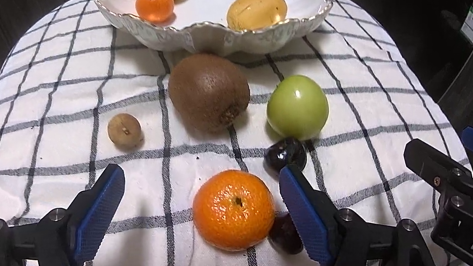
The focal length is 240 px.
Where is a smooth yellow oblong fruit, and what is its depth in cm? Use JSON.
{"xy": [256, 10], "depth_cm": 23.6}
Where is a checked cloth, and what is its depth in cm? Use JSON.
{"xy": [49, 88], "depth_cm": 22.1}
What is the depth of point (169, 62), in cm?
23.6
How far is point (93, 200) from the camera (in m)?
0.08
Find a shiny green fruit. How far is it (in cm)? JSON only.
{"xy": [297, 107], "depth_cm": 15.1}
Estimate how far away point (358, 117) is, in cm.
18.7
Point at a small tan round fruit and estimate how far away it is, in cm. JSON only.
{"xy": [125, 131], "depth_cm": 16.4}
